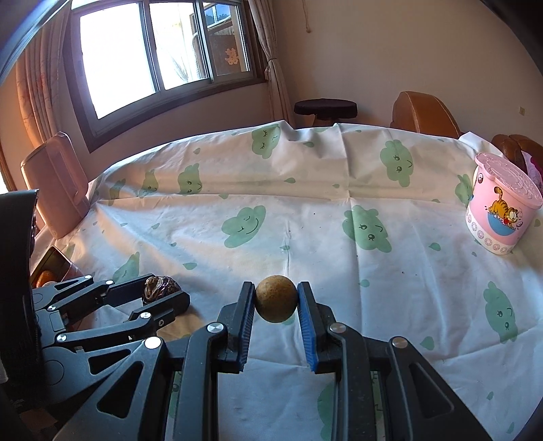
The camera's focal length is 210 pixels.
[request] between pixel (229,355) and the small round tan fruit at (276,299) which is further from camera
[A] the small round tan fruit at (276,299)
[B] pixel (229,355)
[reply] A
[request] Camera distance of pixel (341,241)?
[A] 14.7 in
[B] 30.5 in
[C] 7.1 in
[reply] C
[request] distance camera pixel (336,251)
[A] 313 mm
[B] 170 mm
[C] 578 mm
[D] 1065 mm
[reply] B
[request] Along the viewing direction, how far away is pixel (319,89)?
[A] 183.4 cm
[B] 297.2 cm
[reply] A
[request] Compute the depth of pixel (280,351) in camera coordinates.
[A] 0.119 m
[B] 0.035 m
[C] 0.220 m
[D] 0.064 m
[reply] A
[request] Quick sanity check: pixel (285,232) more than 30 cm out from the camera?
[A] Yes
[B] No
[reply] B
